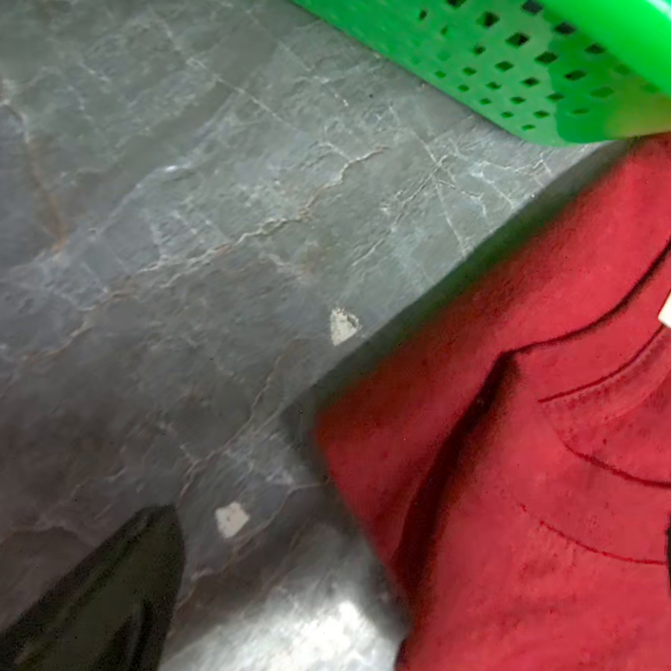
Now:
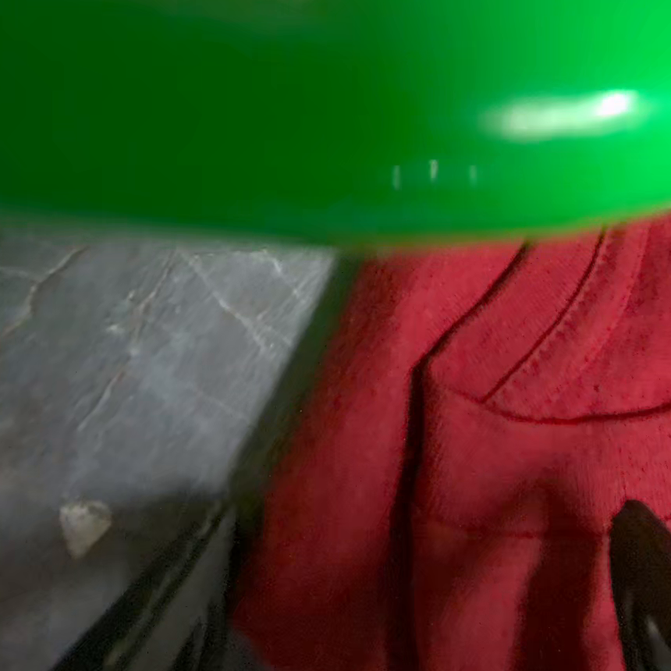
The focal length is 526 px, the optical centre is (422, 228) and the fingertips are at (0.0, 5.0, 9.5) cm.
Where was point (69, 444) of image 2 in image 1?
[345, 272]
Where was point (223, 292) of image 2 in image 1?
[450, 214]
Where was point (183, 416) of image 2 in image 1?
[412, 282]
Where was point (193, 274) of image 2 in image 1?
[436, 195]
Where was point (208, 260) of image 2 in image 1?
[446, 190]
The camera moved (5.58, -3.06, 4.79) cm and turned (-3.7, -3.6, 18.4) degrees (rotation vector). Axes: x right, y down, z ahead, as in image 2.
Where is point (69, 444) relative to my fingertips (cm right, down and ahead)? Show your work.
In image 1: (345, 272)
Lens distortion: small
Without the rotation = (345, 272) rotated by (3.7, 3.6, -18.4) degrees = (390, 255)
Parallax in x = 390 - 69 = 321 px
Pixels from centre = 390 - 422 = -32 px
Depth = (focal length · move right - pixels from centre · move ahead) / parallax = (526 · 5.58 - (-32) · 4.79) / 321 = (2935.08 - (-153.28)) / 321 = 3088.36 / 321 = 9.6 cm
Right of the camera ≈ -6.5 cm
Down from the camera ≈ 3.7 cm
From the fingertips = (right, down, depth) - fingertips = (-6.5, 3.7, 9.6) - (0.0, 5.0, 9.5) = (-6.5, -1.3, 0.1) cm
Is that point where the fingertips would close? no
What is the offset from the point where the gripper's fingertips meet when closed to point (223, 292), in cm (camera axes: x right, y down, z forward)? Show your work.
In image 1: (450, 214)
Lens distortion: small
Without the rotation = (450, 214) rotated by (3.7, 3.6, -18.4) degrees = (472, 167)
Parallax in x = 472 - 223 = 249 px
Pixels from centre = 472 - 422 = 50 px
Depth = (focal length · move right - pixels from centre · move ahead) / parallax = (526 · 5.58 - 50 · 4.79) / 249 = (2935.08 - 239.5) / 249 = 2695.58 / 249 = 10.8 cm
Right of the camera = (x - centre x) · depth / focal length = (223 - 422) · 10.8 / 526 = -4.1 cm
Down from the camera = (y - centre y) · depth / focal length = (292 - 228) · 10.8 / 526 = 1.3 cm
From the fingertips = (right, down, depth) - fingertips = (-4.1, 1.3, 10.8) - (0.0, 5.0, 9.5) = (-4.1, -3.7, 1.3) cm
Is that point where the fingertips would close? no
